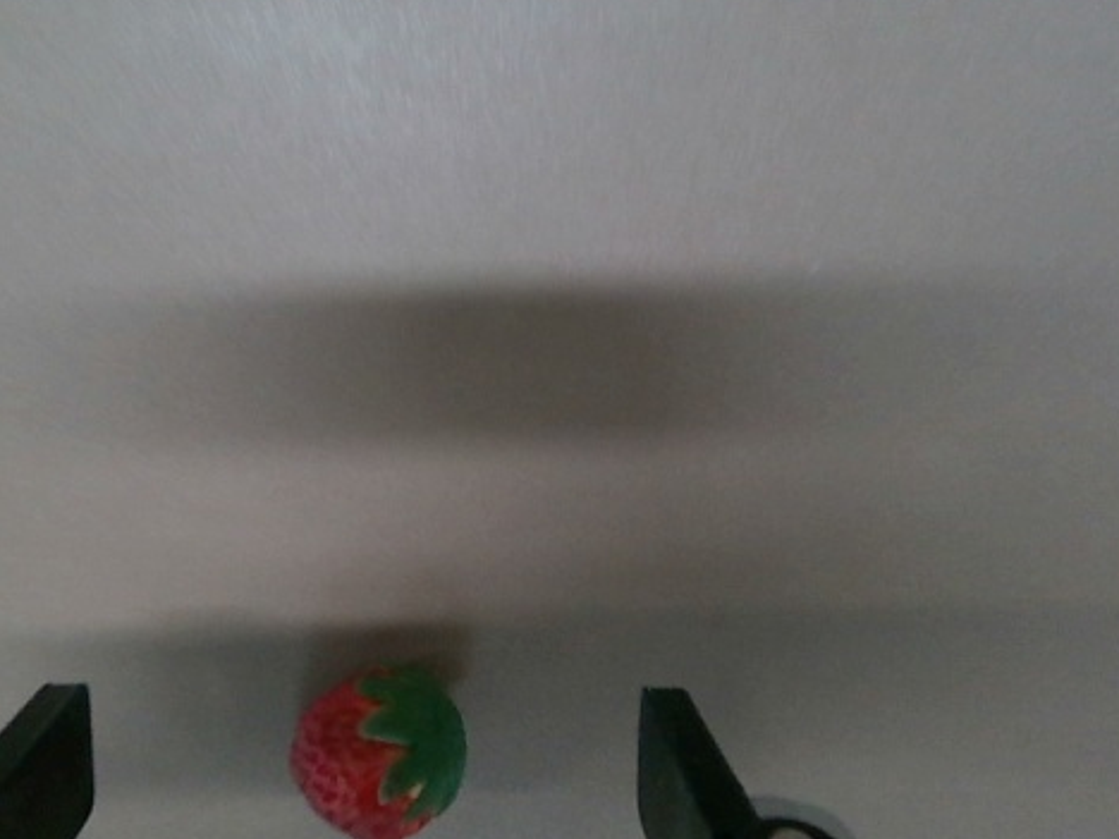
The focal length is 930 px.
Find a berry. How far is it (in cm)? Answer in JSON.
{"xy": [378, 756], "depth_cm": 16.3}
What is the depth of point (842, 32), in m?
0.157
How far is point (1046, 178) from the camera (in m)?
0.160
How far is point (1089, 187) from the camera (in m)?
0.160
